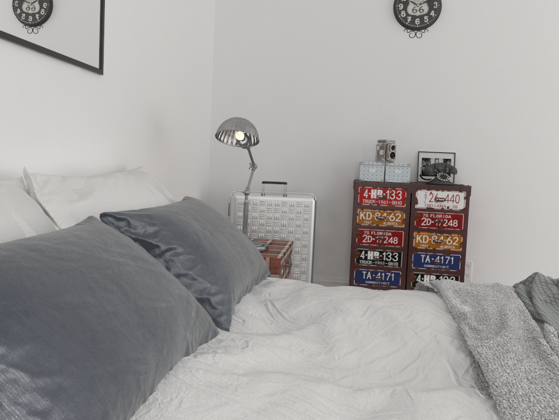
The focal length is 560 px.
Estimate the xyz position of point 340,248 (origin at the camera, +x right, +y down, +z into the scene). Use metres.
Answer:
(0.45, 0.28, 4.07)

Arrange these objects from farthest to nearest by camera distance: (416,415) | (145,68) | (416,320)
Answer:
(145,68) → (416,320) → (416,415)

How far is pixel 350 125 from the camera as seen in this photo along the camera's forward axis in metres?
3.99

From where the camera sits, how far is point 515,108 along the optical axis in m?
3.85

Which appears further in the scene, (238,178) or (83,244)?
(238,178)

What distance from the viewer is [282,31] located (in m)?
4.00

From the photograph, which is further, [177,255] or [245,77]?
[245,77]

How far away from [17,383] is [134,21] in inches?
84.6

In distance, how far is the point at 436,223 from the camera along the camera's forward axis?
3.70 meters

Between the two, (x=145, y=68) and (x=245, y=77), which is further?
(x=245, y=77)

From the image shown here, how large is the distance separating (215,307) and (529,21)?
10.8 feet

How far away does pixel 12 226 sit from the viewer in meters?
1.20

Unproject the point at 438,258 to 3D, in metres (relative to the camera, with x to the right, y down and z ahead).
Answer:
(1.05, 0.32, 3.72)

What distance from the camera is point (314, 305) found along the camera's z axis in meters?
1.88

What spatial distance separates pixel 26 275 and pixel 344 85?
334cm

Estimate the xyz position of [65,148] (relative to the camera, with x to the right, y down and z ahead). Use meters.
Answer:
(-0.78, -0.22, 2.01)

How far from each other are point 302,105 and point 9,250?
10.6 feet

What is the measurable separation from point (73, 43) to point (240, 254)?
98 centimetres

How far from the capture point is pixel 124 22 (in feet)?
8.07

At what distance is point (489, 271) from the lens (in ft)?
13.0

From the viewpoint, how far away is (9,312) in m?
0.82

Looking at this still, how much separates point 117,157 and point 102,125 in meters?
0.21

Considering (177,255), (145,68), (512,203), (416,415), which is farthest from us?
(512,203)
